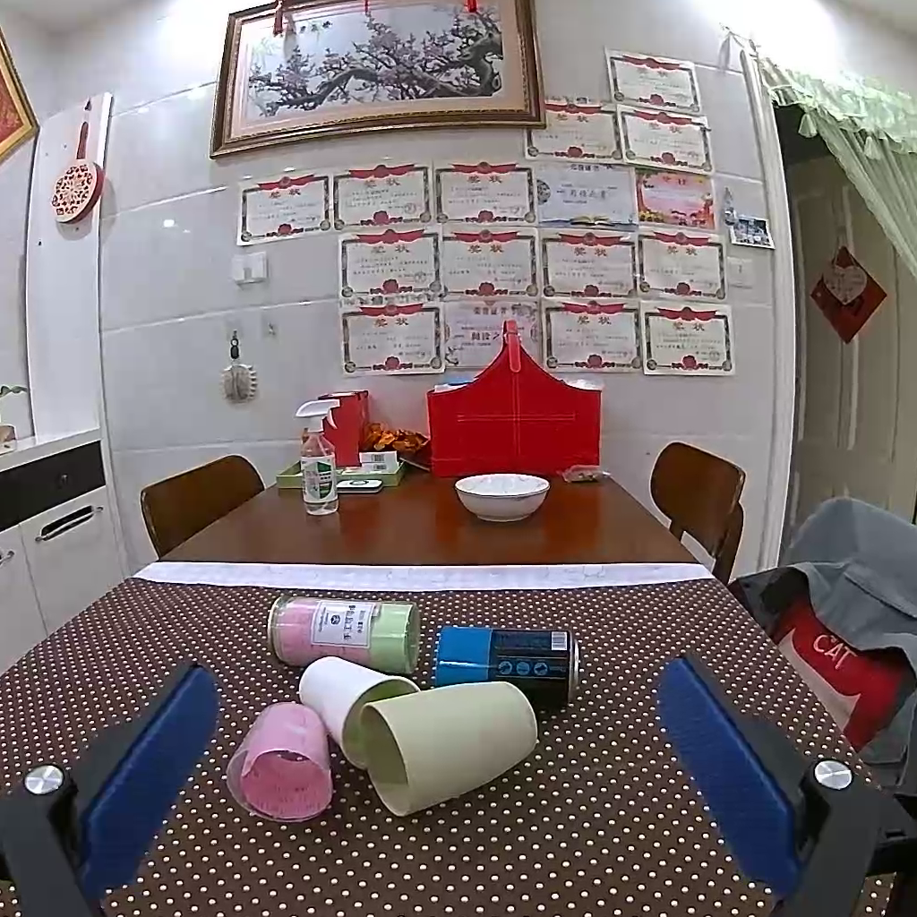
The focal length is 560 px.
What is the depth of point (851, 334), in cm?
178.7
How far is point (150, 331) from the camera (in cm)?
148.6
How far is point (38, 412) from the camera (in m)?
1.544
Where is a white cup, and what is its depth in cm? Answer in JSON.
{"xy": [338, 687], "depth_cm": 38.2}
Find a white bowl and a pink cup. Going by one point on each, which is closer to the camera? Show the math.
White bowl: pixel (492, 497), depth ≈ 93.2 cm
Pink cup: pixel (278, 775), depth ≈ 31.5 cm
Depths: 31.5 < 93.2
Answer: pink cup
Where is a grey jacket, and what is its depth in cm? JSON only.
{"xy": [885, 586], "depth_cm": 56.8}
